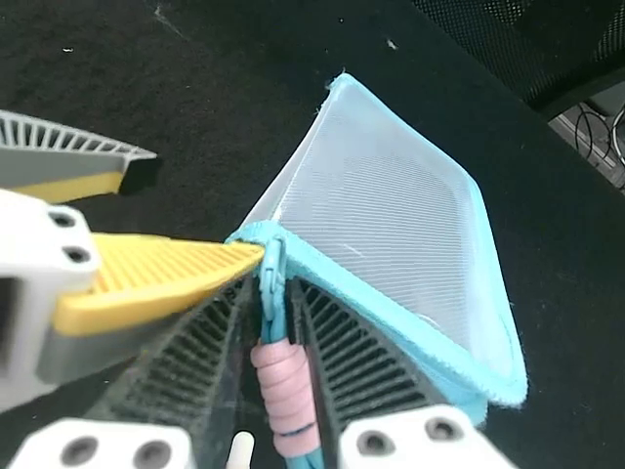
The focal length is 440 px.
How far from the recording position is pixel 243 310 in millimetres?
118

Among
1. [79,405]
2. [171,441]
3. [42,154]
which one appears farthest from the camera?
[79,405]

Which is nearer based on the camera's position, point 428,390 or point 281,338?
point 428,390

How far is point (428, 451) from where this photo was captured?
0.073m

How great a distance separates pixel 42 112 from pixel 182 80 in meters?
0.087

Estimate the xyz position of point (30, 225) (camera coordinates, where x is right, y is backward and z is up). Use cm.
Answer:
(-6.3, -9.5, 0.2)

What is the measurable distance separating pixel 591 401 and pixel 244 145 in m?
0.278

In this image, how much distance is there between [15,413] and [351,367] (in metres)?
0.209

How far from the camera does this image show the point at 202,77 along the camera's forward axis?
30.2 cm

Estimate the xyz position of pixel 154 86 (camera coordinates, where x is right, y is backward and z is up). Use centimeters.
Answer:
(-11.0, -29.3, 9.8)

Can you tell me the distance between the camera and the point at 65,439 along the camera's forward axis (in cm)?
7.1

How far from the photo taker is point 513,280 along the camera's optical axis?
11.74 inches

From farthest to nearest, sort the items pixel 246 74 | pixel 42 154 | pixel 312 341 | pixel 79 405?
1. pixel 246 74
2. pixel 79 405
3. pixel 42 154
4. pixel 312 341

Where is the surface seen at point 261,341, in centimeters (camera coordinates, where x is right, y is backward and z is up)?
(-1.7, -12.8, -3.1)

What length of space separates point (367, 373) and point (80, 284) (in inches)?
2.52

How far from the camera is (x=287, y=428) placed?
128 mm

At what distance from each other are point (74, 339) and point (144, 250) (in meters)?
0.028

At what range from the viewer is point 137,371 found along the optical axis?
0.296ft

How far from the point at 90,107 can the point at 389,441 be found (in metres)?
0.282

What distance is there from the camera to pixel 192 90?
0.975 ft

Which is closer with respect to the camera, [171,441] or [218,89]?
[171,441]

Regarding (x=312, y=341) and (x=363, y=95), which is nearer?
(x=312, y=341)

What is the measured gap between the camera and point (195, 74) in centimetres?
30.2
